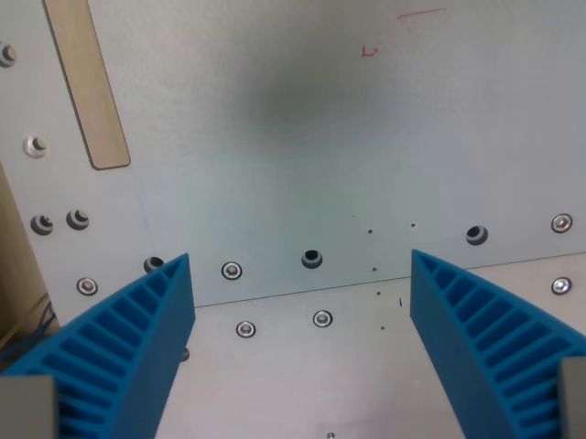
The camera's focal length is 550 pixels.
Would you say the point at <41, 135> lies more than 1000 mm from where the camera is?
no
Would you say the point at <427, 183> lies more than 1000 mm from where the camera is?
no
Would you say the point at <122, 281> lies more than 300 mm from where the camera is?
yes
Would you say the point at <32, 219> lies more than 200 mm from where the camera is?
yes
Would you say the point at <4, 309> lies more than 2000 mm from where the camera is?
no
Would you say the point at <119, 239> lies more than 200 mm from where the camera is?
yes
